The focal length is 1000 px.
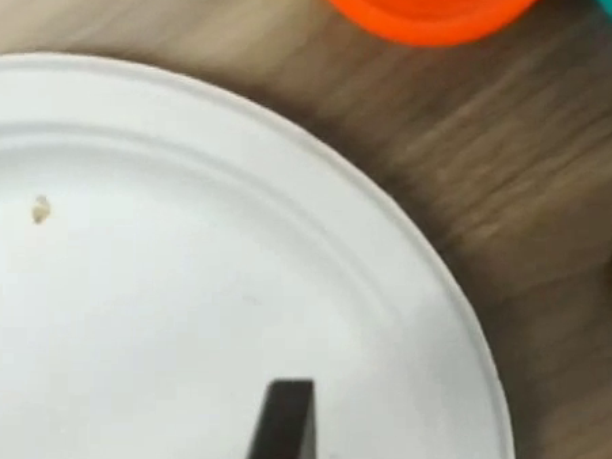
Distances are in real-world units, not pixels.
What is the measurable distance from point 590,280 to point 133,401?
0.411 ft

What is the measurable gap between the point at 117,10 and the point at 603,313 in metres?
0.142

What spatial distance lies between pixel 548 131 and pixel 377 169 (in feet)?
0.141

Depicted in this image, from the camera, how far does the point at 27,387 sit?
10.73 inches

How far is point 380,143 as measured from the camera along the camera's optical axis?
0.806ft

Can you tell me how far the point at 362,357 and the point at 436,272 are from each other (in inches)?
1.45

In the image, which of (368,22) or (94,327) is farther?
(94,327)

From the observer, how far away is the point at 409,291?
9.31 inches

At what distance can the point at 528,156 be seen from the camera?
0.242 meters

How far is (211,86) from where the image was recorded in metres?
0.230

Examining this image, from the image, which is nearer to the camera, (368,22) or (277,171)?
(368,22)

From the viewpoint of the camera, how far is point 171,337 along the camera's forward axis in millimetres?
264

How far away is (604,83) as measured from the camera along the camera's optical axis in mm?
235

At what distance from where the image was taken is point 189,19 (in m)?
0.243

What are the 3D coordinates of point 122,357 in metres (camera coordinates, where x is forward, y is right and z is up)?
(0.268, -0.048, -0.034)

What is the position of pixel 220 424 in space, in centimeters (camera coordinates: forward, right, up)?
(27.0, -2.3, -5.3)

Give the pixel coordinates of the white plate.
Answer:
(2,353)
